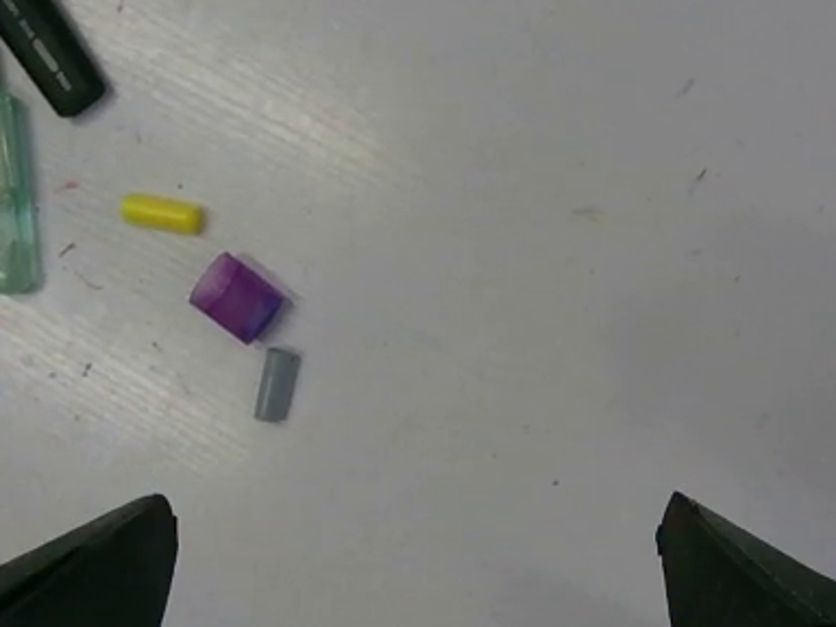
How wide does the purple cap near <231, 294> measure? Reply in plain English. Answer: Measured across, the purple cap near <231, 294> comes to 1.3 inches.
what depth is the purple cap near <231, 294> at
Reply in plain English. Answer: In camera coordinates, the purple cap near <231, 294> has a depth of 13.8 inches.
